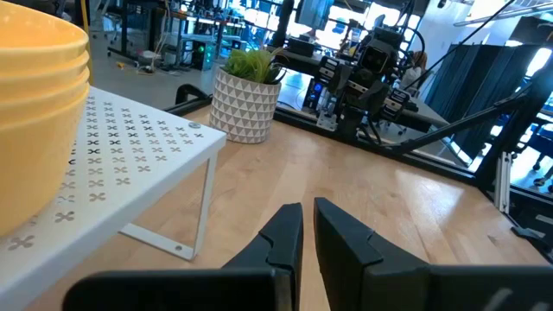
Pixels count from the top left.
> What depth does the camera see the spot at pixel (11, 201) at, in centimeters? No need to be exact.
Its depth is about 9cm.
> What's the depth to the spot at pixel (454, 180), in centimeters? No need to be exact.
It's about 71cm away.
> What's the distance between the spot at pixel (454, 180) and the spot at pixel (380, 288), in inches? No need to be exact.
Close to 31in.
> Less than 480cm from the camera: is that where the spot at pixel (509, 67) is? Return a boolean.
true
